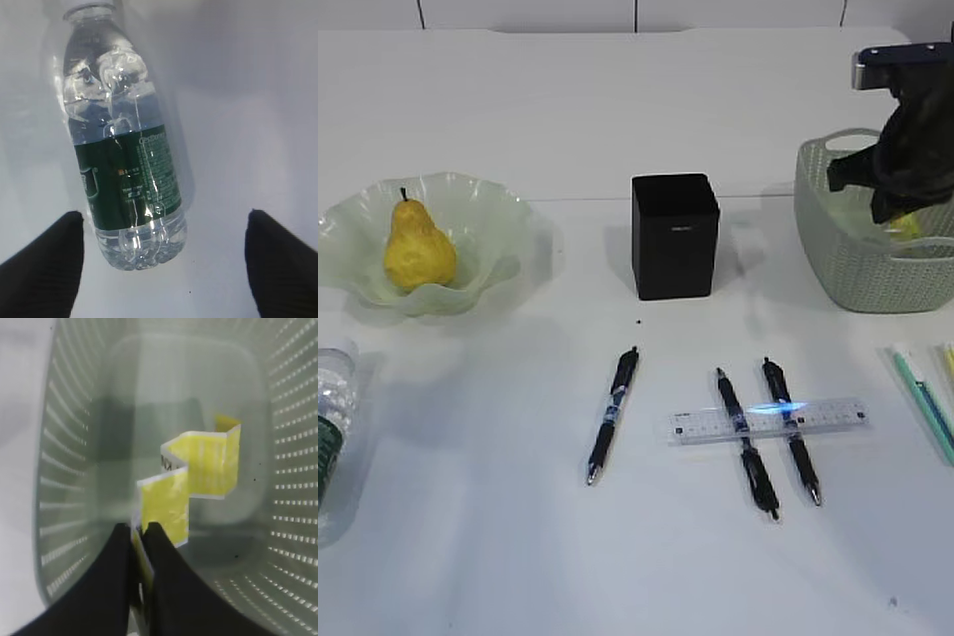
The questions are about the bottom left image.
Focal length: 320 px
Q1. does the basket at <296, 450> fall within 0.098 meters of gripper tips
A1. No

